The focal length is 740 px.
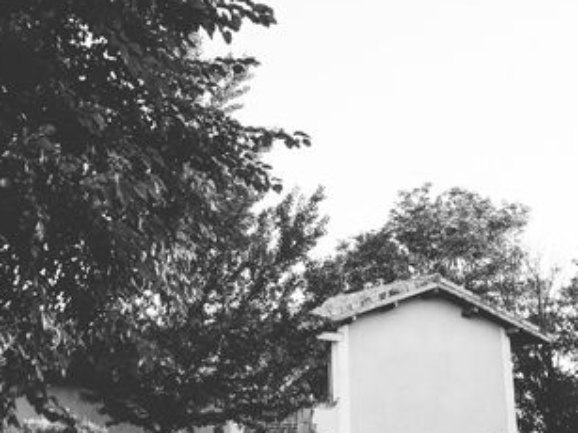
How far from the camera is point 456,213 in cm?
4346

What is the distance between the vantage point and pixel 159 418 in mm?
17550

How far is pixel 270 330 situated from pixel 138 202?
420 inches

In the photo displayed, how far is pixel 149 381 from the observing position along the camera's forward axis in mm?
16669

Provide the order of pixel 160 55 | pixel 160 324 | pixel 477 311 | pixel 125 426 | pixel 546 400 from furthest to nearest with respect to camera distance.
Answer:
pixel 546 400 → pixel 477 311 → pixel 125 426 → pixel 160 324 → pixel 160 55

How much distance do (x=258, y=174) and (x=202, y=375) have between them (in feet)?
35.5

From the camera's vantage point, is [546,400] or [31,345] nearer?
[31,345]

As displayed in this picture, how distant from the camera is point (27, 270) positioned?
217 inches

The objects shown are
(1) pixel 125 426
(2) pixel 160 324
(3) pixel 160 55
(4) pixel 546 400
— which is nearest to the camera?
(3) pixel 160 55

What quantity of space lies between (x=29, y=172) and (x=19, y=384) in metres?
2.21

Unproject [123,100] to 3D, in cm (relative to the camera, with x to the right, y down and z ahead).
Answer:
(-131, -91, 582)

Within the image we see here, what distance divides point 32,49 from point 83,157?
82cm

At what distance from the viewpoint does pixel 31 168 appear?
4797mm

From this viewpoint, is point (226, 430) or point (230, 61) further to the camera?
point (226, 430)

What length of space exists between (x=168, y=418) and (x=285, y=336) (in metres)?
3.83

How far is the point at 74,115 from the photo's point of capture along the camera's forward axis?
5269mm

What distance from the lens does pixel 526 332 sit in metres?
27.8

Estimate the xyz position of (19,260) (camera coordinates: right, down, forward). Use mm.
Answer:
(-2006, 328, 5529)

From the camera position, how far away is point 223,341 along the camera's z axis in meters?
15.9

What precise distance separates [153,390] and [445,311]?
13.4 meters

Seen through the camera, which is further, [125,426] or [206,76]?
[125,426]

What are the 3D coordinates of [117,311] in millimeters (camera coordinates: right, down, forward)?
(-1526, 844, 6618)

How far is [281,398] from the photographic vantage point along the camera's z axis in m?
16.8
